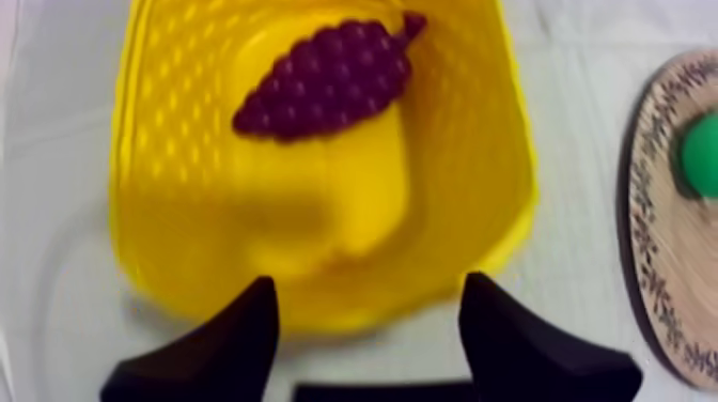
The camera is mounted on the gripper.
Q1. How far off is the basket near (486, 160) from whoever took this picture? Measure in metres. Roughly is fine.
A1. Approximately 0.19m.

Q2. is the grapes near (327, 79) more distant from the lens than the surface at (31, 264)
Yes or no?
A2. No.

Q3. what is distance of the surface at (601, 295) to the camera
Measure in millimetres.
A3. Maybe 261mm.

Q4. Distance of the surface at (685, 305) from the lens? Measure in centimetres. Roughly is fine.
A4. It's about 25cm away.

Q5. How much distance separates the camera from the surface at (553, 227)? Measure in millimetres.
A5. Somewhere near 270mm.

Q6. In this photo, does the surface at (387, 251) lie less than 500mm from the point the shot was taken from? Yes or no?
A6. Yes.

